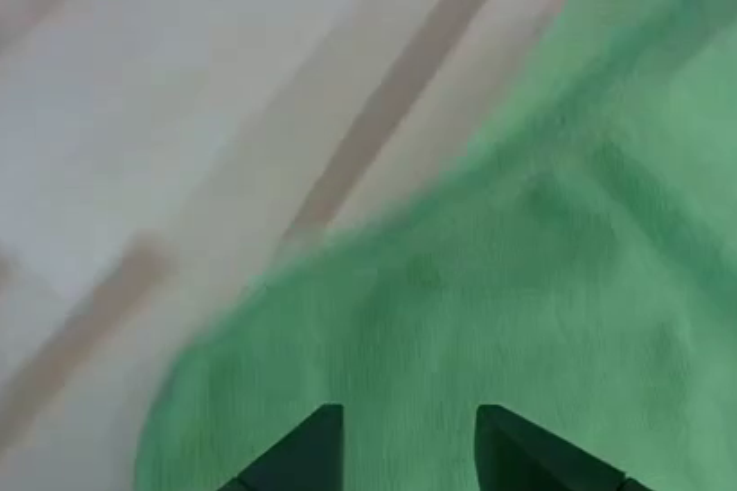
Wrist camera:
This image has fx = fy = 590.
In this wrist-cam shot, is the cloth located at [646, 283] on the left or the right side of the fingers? right
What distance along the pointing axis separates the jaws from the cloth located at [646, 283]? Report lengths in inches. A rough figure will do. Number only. 4
